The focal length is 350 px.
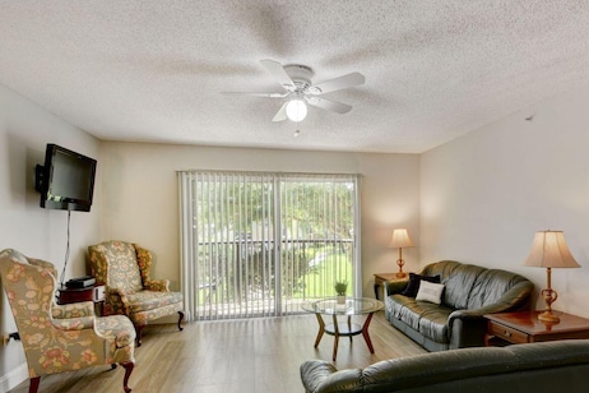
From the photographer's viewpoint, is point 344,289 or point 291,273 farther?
point 291,273

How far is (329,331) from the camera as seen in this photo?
3.88 meters

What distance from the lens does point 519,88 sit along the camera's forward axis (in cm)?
278

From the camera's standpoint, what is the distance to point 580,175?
261cm

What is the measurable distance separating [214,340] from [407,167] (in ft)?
12.4

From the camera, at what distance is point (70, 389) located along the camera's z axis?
9.91ft

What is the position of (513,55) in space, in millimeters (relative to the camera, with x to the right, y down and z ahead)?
(1474, -943, 2230)

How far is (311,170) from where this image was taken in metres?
5.36

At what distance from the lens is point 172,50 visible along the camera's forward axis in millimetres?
2406

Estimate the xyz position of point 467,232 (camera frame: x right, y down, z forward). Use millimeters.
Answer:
(2191, 462, 4160)

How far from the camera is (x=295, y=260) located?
5279mm

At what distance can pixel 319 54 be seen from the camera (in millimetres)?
2333

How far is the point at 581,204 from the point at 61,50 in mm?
3942

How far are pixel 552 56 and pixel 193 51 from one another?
94.3 inches

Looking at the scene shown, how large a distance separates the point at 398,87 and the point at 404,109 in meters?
0.59

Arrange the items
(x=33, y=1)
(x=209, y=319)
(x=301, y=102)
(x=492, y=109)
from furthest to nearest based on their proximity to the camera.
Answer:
(x=209, y=319) > (x=492, y=109) > (x=301, y=102) > (x=33, y=1)

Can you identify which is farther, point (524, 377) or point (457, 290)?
point (457, 290)

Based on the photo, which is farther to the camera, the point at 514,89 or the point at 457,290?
the point at 457,290

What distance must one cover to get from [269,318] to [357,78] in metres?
3.83

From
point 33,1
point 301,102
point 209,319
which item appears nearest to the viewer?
point 33,1

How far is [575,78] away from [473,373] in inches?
102

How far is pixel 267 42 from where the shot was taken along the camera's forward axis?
7.29ft

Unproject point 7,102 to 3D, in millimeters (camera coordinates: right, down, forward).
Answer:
(-2329, -757, 3227)
